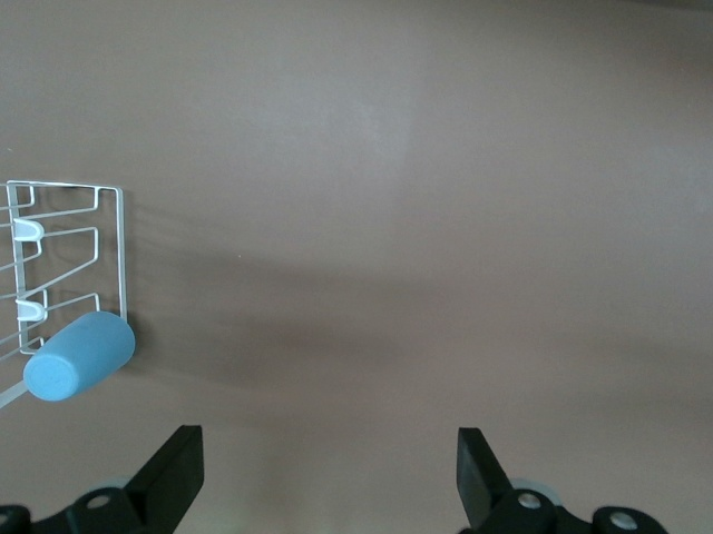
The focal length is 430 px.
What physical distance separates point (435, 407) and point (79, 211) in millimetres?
541

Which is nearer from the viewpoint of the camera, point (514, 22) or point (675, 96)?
point (514, 22)

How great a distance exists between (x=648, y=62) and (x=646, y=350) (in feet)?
1.332

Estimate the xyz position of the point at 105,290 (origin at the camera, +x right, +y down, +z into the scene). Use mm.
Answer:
(-339, 26, 571)

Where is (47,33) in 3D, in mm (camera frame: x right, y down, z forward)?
(-365, -278, 501)

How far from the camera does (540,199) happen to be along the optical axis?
0.585 meters

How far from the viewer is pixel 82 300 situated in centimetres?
57.2

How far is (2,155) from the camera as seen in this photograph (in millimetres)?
526

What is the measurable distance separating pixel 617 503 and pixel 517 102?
2.154 ft

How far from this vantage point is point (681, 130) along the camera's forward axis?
1.891ft

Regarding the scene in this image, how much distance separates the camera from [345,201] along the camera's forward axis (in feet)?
1.862

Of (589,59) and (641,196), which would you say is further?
(641,196)

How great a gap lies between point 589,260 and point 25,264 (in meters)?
0.764

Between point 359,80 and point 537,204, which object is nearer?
point 359,80

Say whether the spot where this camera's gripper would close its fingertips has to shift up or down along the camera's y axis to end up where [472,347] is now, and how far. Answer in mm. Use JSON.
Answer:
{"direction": "down", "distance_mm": 48}

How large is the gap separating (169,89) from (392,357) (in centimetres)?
45.5

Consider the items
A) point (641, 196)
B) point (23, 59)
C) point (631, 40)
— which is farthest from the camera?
point (641, 196)

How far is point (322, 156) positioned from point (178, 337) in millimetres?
315

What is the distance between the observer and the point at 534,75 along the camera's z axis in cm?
54.8

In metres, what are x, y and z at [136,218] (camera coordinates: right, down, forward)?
(-0.288, -0.069, 0.554)

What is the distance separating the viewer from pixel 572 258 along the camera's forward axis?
0.606 metres

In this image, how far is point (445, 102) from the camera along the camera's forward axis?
21.57 inches

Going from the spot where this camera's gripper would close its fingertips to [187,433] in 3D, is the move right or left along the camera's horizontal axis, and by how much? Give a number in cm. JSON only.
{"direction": "left", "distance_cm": 5.2}

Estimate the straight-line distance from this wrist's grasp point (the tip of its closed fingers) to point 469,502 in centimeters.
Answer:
5.6

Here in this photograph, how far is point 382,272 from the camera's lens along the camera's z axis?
0.592 meters

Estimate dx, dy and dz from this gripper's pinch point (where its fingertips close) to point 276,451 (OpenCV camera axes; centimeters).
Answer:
(-11.4, 20.5, 47.7)

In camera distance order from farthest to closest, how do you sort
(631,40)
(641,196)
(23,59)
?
(641,196), (631,40), (23,59)
